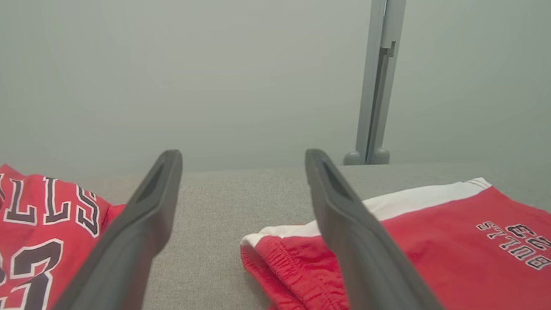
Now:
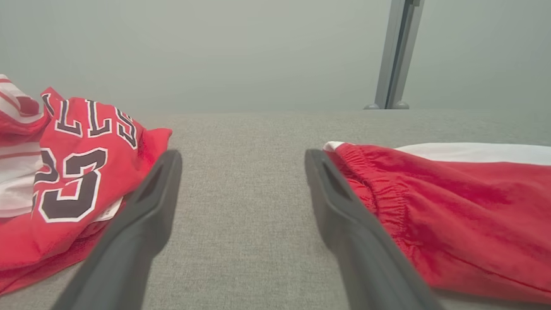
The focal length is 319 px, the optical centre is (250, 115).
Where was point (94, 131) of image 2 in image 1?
[51, 216]
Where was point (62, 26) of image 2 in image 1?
[33, 79]
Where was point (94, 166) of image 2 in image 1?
[47, 263]
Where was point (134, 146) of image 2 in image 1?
[95, 233]
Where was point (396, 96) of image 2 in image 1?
[376, 143]
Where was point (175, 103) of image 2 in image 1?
[152, 155]
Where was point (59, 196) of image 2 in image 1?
[2, 308]
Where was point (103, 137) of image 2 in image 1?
[59, 225]
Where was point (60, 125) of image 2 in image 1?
[11, 215]
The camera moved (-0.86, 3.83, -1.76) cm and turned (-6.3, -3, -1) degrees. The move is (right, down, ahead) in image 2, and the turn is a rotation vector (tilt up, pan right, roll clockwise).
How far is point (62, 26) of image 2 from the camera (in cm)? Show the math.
Match in image 1: (33, 79)
Lens distortion: small
Without the rotation = (33, 79) rotated by (6.3, 3, 1) degrees = (54, 41)
Disparity in y = 41 - 26 = 15 px
Pixels from centre = 41 - 115 = -74 px
Depth = (focal length * move down - pixels from centre * move ahead) / disparity = (319 * 3.83 - (-74) * (-1.76)) / 15 = (1221.77 - 130.24) / 15 = 1091.53 / 15 = 72.8 cm
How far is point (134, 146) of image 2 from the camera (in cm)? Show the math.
Match in image 1: (95, 233)
Lens distortion: small
Without the rotation = (95, 233) rotated by (6.3, 3, 1) degrees = (118, 190)
Disparity in y = 190 - 146 = 44 px
Pixels from centre = 190 - 115 = 75 px
Depth = (focal length * move down - pixels from centre * move ahead) / disparity = (319 * 3.83 - 75 * (-1.76)) / 44 = (1221.77 - (-132)) / 44 = 1353.77 / 44 = 30.8 cm
